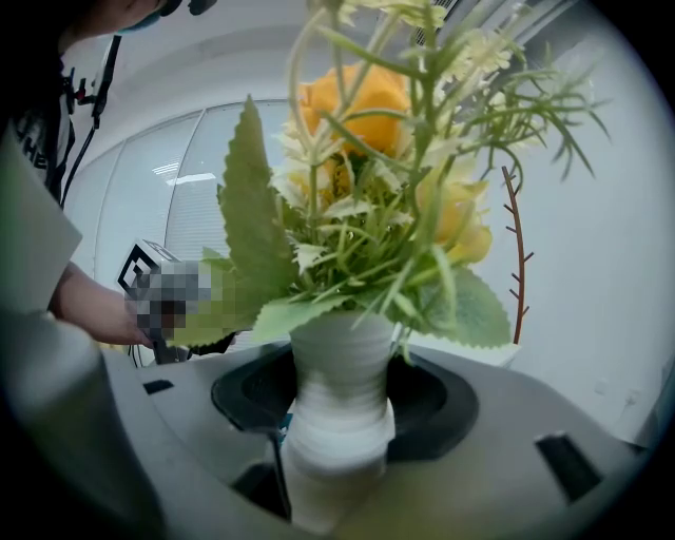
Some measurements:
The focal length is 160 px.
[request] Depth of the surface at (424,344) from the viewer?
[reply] The surface at (424,344) is at a depth of 71.1 cm.
